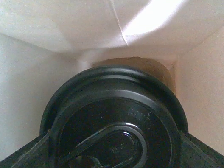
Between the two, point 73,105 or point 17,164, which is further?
point 73,105

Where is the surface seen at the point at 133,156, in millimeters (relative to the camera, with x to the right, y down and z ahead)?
(12, 40, 92)

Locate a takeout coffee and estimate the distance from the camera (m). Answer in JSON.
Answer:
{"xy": [116, 115], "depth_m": 0.089}

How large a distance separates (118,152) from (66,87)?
0.153ft

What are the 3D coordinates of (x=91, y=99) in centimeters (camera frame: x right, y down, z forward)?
(-1.0, 0.8, 8.5)

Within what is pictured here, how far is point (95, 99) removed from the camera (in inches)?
3.34

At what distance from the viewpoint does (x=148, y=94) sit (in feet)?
0.30

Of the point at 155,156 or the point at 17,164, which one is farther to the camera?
the point at 155,156

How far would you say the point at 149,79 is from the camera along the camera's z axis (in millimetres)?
98

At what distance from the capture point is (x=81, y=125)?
0.292ft

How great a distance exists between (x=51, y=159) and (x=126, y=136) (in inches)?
1.65

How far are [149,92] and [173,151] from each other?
0.04m

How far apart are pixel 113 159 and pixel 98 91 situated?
0.04 meters

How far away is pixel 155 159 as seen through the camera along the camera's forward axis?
0.303ft

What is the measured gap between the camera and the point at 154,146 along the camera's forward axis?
91 millimetres

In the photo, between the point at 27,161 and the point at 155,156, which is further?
the point at 155,156

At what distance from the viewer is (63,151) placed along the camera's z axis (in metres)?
0.09

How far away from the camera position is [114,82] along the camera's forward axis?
0.09 metres
